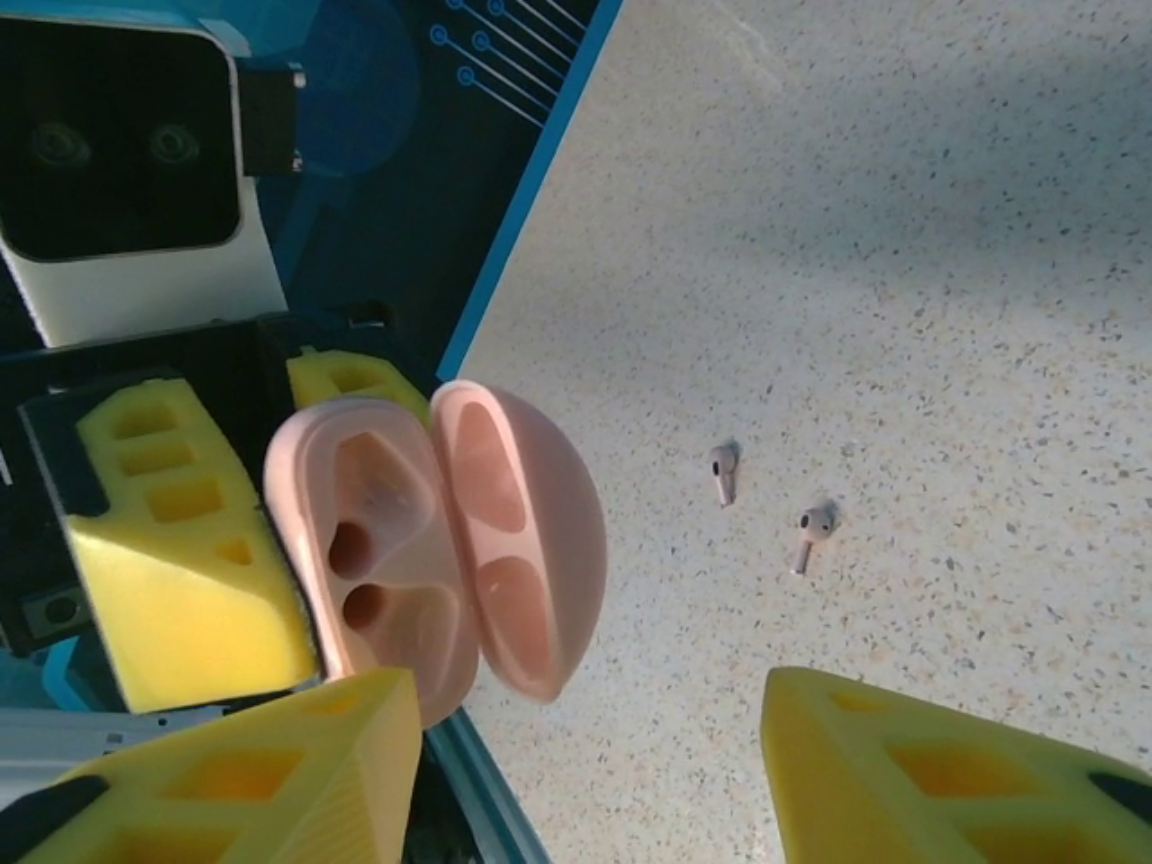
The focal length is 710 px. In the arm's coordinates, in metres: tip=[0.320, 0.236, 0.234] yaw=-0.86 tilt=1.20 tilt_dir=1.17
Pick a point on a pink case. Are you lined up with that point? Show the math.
Pink case: pixel (445, 544)
Going straight down, the gripper lands at: (1133, 783)
Error right in the image ≈ -0.011 m
Error up in the image ≈ 0.021 m
Image right, in the arm's axes = (cos(yaw), sin(yaw)) = (cos(-0.86), sin(-0.86)) = (0.652, -0.758)
Image up, in the arm's axes = (-sin(yaw), cos(yaw)) = (0.758, 0.652)
Move = error right × image right + error up × image up = -0.011 × (0.652, -0.758) + 0.021 × (0.758, 0.652) = (0.009, 0.022) m
Goal = tip + move = (0.320, 0.236) + (0.009, 0.022) = (0.329, 0.258) m
Length of the move = √(0.009² + 0.022²) = 0.024 m
Lined up (within 0.02 m)? 0.024 ≥ 0.02, so no
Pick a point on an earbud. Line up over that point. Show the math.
Earbud: pixel (722, 458)
Going straight down, the gripper lands at: (1133, 783)
Error right in the image ≈ -0.129 m
Error up in the image ≈ 0.166 m
Image right, in the arm's axes = (cos(yaw), sin(yaw)) = (cos(-0.86), sin(-0.86)) = (0.652, -0.758)
Image up, in the arm's axes = (-sin(yaw), cos(yaw)) = (0.758, 0.652)
Move = error right × image right + error up × image up = -0.129 × (0.652, -0.758) + 0.166 × (0.758, 0.652) = (0.042, 0.206) m
Goal = tip + move = (0.320, 0.236) + (0.042, 0.206) = (0.362, 0.442) m
Length of the move = √(0.042² + 0.206²) = 0.210 m
Lined up before moving (within 0.02 m)? 0.210 ≥ 0.02, so no
